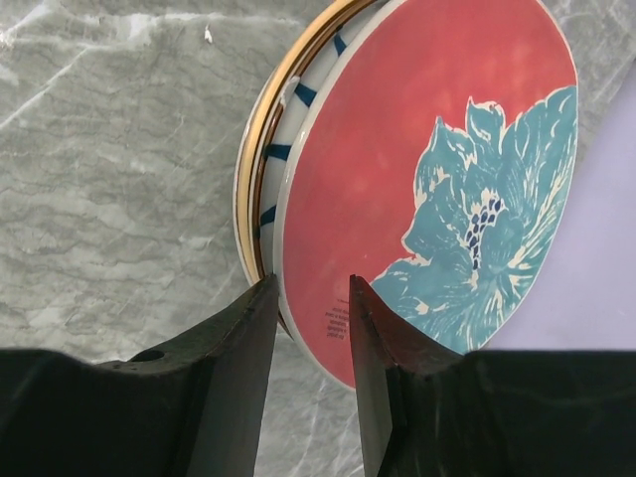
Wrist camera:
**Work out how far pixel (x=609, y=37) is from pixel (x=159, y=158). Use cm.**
The distance is about 39.5 cm.

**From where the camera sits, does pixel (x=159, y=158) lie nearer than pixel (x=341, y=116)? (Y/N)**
N

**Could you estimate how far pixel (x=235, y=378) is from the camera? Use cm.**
The depth is 8.6 cm.

